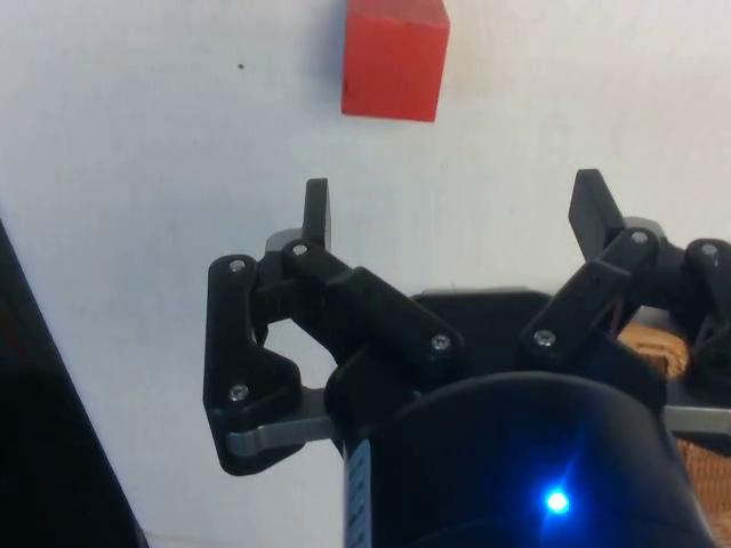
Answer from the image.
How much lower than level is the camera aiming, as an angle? around 53°
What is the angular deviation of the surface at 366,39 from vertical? around 76°
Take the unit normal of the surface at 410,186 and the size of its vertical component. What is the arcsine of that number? around 90°
